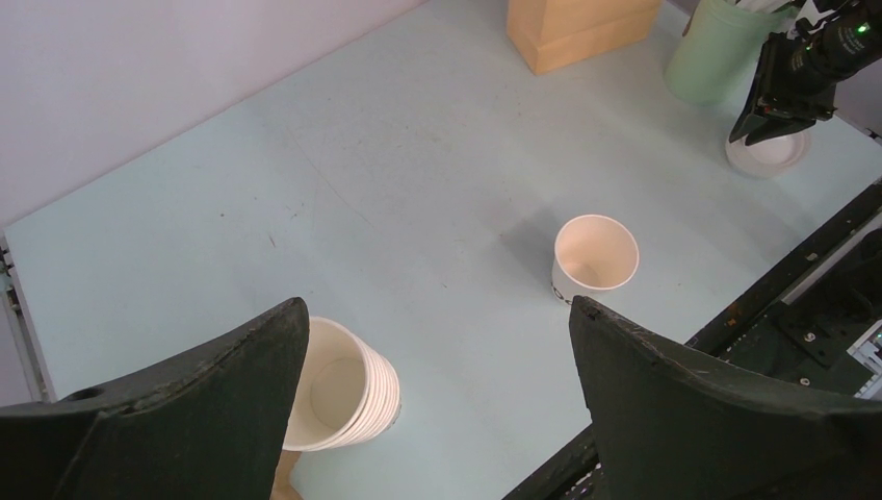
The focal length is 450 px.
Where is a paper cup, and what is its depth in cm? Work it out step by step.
Position in the image: (595, 244)
Edges: (552, 268), (633, 239)
Size in the image = √((633 − 552)² + (268 − 239)²) = 86 px
Real size ≈ 9.3 cm
Distance = focal length × real size / size in the image = 450 × 9.3 / 86 = 48.7 cm
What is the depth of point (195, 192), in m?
0.665
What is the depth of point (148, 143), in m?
0.696
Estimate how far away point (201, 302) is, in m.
0.593
